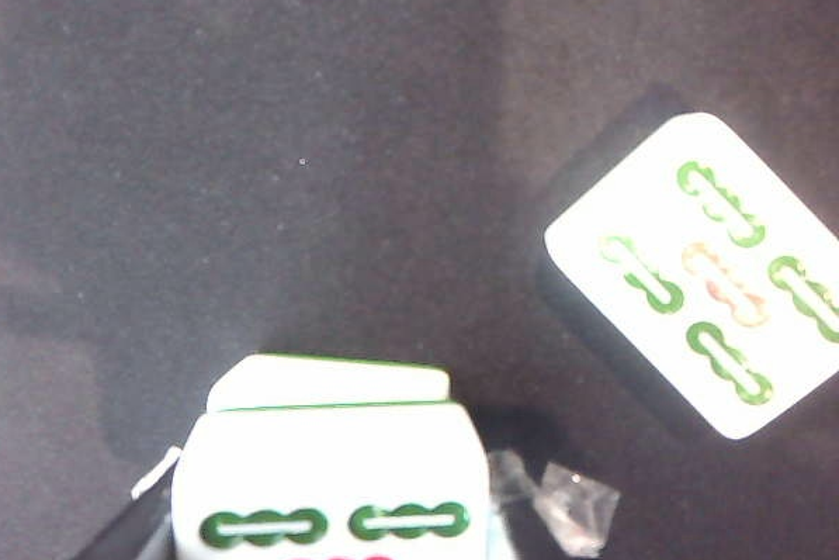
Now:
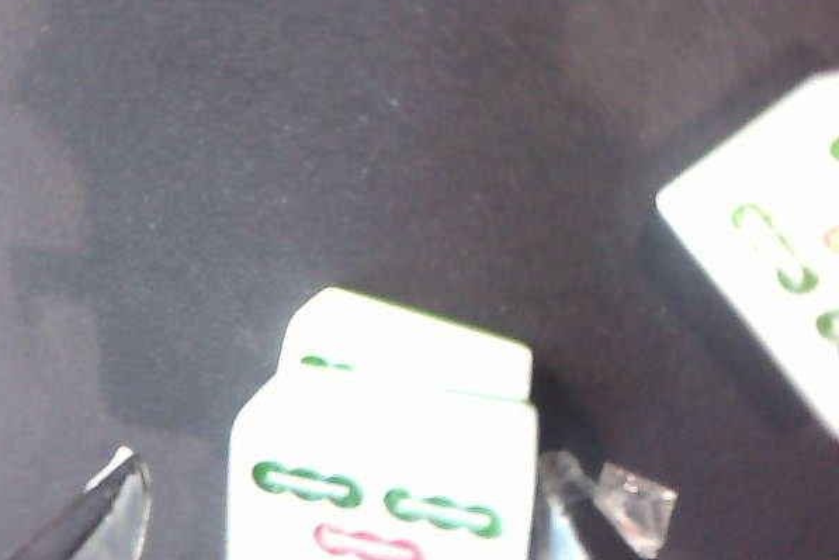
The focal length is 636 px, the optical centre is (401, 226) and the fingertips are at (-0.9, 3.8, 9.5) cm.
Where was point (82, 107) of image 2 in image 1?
[5, 185]
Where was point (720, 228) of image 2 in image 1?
[593, 259]
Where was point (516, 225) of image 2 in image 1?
[424, 267]
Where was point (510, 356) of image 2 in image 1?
[432, 381]
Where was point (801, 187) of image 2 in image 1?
[658, 218]
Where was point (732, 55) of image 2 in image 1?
[600, 102]
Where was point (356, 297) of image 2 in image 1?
[281, 359]
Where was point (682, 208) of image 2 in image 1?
[564, 243]
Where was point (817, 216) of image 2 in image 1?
[674, 242]
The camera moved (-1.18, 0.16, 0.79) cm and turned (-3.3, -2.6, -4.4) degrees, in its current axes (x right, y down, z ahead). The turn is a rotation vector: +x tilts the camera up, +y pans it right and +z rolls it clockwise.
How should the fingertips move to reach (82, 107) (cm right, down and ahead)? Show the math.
In image 1: (5, 185)
Lens distortion: small
Corrected for the turn = (5, 185) rotated by (3.3, 2.6, 4.4) degrees = (47, 121)
Shift in x = 47 - 82 = -35 px
Pixels from centre = 47 - 401 = -354 px
Depth = (focal length * move right - pixels from centre * move ahead) / shift = (636 * (-1.18) - (-354) * 0.79) / (-35) = (-750.48 - (-279.66)) / (-35) = -470.82 / (-35) = 13.5 cm
Right of the camera = (x - centre x) * depth / focal length = (82 - 401) * 13.5 / 636 = -6.8 cm
Down from the camera = (y - centre y) * depth / focal length = (107 - 226) * 13.5 / 636 = -2.5 cm
From the fingertips = (right, down, depth) - fingertips = (-6.8, -2.5, 13.5) - (-0.9, 3.8, 9.5) = (-5.9, -6.3, 4.0) cm
If I closed now, would that point be between the fingertips? no
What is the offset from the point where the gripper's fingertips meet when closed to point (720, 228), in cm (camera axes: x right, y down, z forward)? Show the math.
In image 1: (593, 259)
Lens distortion: small
Corrected for the turn = (593, 259) rotated by (3.3, 2.6, 4.4) degrees = (623, 239)
Shift in x = 623 - 720 = -97 px
Pixels from centre = 623 - 401 = 222 px
Depth = (focal length * move right - pixels from centre * move ahead) / shift = (636 * (-1.18) - 222 * 0.79) / (-97) = (-750.48 - 175.38) / (-97) = -925.86 / (-97) = 9.5 cm
Right of the camera = (x - centre x) * depth / focal length = (720 - 401) * 9.5 / 636 = 4.8 cm
Down from the camera = (y - centre y) * depth / focal length = (228 - 226) * 9.5 / 636 = 0.0 cm
From the fingertips = (right, down, depth) - fingertips = (4.8, 0.0, 9.5) - (-0.9, 3.8, 9.5) = (5.7, -3.8, 0.0) cm
If I closed now, would that point be between the fingertips? no
